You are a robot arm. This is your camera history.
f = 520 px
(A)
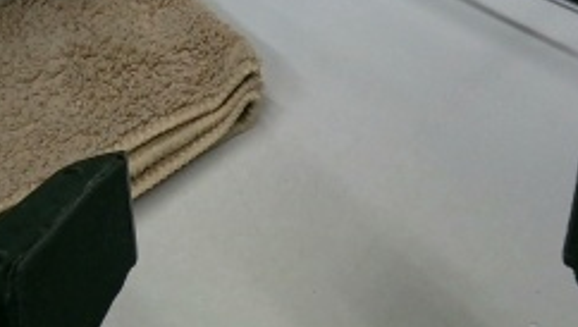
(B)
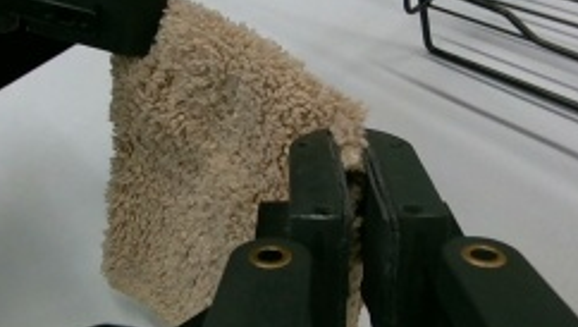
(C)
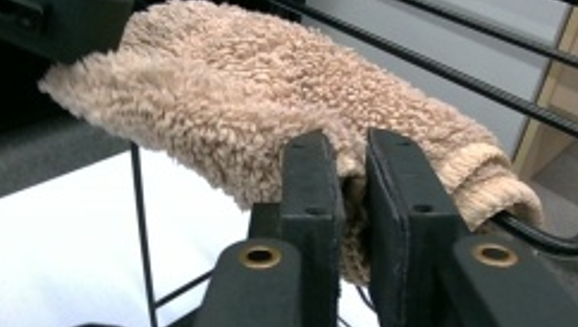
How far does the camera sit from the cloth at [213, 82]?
About 11.8cm
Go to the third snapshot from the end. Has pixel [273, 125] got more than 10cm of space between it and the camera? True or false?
True
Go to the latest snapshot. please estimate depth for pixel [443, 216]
About 7.2cm
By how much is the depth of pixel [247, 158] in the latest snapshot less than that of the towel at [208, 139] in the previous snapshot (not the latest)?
5.2cm
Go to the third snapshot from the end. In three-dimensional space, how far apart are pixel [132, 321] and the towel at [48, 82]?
About 10.0cm
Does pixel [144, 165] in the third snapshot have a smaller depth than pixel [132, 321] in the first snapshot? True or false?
False
